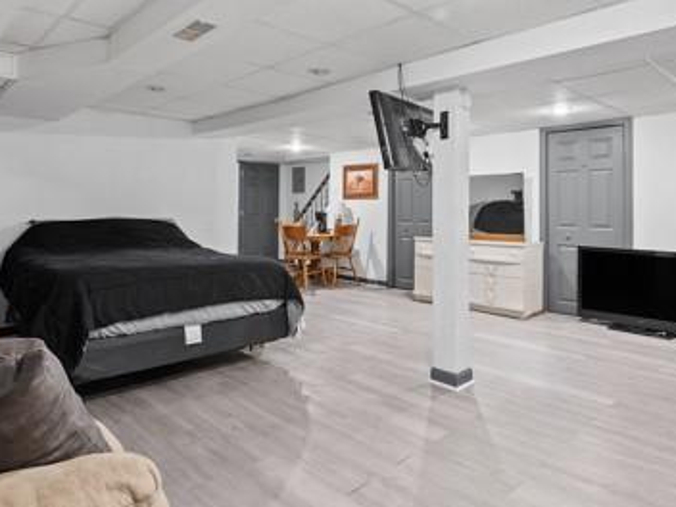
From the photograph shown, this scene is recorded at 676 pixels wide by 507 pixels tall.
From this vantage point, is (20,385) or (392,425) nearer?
(20,385)

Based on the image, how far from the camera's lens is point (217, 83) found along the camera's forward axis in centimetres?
418

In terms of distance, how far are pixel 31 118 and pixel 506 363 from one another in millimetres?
4778

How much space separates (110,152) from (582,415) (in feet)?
16.6

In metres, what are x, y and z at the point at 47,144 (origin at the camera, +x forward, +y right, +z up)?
(5.03, -2.94, 1.11)

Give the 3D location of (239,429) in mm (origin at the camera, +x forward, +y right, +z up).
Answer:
(2755, -531, -943)

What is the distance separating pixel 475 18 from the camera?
107 inches

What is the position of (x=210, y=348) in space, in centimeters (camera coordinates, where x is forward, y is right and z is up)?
(363, -91, -67)

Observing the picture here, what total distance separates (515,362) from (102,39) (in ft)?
12.3

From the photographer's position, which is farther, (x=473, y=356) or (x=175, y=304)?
(x=473, y=356)

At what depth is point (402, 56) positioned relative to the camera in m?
3.39

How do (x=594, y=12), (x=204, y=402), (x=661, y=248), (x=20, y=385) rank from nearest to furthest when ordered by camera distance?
1. (x=20, y=385)
2. (x=594, y=12)
3. (x=204, y=402)
4. (x=661, y=248)

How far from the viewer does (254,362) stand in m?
3.95

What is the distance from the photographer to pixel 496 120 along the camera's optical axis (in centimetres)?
540

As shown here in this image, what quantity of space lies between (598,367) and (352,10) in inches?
124

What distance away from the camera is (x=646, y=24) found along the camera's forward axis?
2.45 metres

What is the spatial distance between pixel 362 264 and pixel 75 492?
721cm

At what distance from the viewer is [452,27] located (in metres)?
2.86

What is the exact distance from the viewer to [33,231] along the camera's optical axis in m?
4.69

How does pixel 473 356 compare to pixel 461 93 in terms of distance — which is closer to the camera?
pixel 461 93

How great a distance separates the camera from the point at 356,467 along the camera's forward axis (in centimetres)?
235

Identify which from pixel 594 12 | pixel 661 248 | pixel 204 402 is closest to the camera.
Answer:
pixel 594 12

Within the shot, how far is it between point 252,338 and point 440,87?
7.57ft
